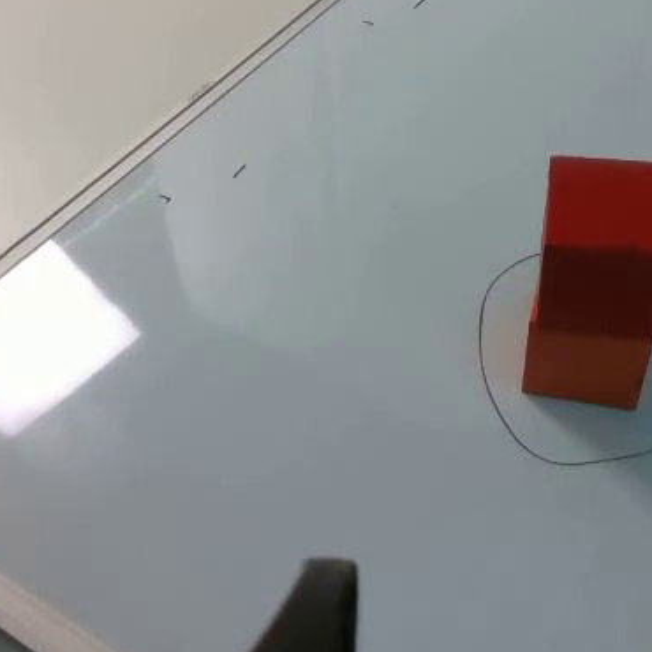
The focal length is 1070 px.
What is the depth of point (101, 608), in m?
0.419
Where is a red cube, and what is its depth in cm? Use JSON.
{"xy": [610, 226], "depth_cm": 39.7}
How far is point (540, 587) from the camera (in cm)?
41.5
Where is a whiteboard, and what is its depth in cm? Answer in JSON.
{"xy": [219, 388], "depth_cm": 48.5}
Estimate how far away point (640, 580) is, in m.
0.415
